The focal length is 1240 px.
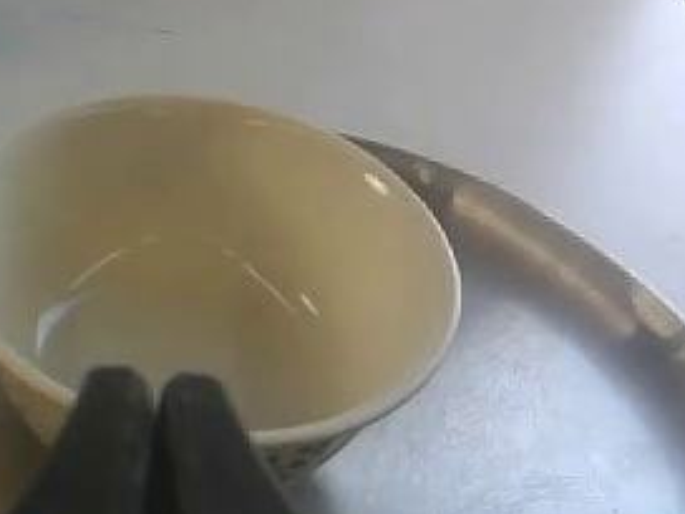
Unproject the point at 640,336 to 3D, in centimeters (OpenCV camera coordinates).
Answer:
(8.8, 2.3, 39.6)

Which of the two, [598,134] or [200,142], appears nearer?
[200,142]

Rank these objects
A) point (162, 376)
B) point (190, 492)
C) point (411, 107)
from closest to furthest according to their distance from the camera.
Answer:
point (190, 492) → point (162, 376) → point (411, 107)

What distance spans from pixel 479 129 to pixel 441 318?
18.8cm

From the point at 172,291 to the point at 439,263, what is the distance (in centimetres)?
8.5

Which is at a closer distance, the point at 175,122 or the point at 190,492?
the point at 190,492

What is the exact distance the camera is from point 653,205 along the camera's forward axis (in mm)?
475

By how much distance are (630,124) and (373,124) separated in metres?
0.11

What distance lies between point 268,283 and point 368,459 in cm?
6.1

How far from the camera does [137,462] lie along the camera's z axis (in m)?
0.10

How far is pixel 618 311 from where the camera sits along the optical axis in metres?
0.40

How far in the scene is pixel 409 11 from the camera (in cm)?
55.4

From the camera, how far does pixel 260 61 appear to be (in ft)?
1.63

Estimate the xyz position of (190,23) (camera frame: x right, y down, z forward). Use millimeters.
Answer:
(-63, -97, 510)

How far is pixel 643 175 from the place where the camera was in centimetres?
48.9

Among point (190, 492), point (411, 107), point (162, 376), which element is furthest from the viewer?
point (411, 107)

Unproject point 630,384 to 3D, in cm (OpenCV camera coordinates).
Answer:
(8.2, 3.6, 38.5)

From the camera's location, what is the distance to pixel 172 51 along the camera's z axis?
0.49m

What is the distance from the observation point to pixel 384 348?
0.33m

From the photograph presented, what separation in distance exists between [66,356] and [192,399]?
0.24m

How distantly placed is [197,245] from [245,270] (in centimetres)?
1.6

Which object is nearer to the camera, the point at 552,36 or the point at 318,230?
the point at 318,230

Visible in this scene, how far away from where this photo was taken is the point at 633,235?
0.46 meters
